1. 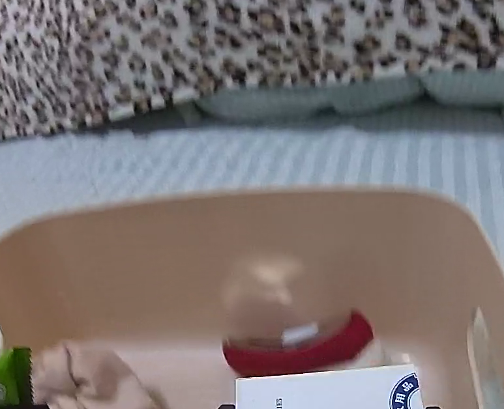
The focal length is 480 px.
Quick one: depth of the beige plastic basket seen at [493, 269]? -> 19.0 centimetres.
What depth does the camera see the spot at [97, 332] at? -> 33.5 centimetres.
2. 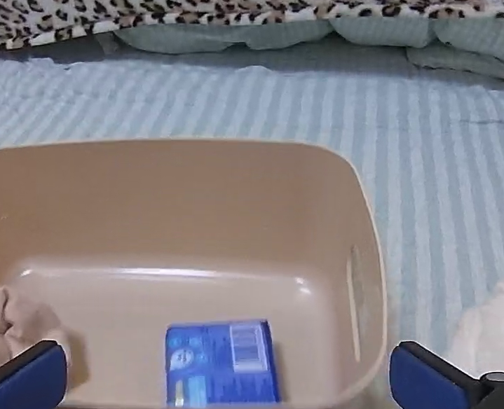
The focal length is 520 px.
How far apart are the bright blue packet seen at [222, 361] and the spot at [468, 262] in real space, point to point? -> 22.9 centimetres.
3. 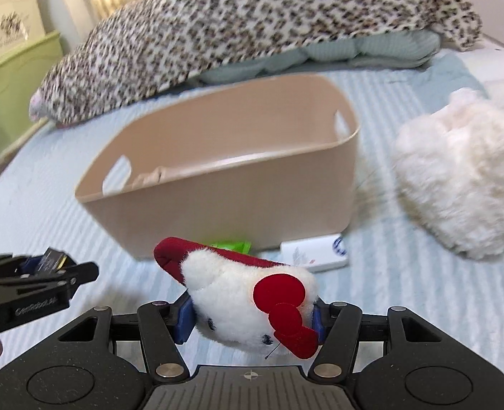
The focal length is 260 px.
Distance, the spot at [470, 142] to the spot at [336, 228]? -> 16.1 centimetres.
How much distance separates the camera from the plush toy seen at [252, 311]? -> 10.2 centimetres.
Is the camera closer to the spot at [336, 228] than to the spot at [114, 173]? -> Yep.
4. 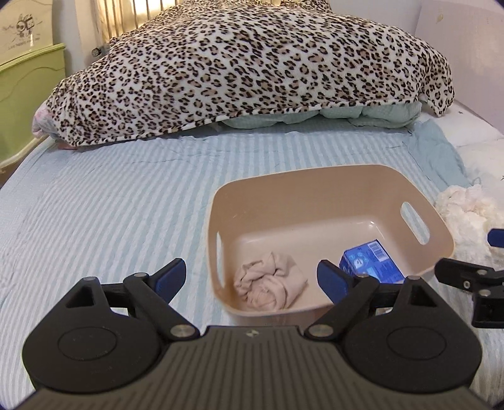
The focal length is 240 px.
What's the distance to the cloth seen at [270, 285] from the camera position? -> 28.1 centimetres.
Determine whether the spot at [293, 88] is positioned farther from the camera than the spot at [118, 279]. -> Yep.
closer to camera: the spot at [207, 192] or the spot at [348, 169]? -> The spot at [348, 169].
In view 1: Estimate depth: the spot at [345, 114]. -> 63.8 centimetres.
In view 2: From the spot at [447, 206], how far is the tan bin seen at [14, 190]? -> 37.5 centimetres.
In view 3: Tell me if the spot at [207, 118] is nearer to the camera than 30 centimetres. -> Nope.
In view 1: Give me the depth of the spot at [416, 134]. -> 56.3 centimetres.
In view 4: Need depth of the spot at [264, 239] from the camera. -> 38.9 centimetres.
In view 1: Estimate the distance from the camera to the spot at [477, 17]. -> 47.9 centimetres.
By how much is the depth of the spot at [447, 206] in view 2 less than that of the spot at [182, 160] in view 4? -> 10.4 centimetres.
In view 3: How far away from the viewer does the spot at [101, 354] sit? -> 5.5 centimetres.
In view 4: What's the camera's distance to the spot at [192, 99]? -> 58.1 centimetres.
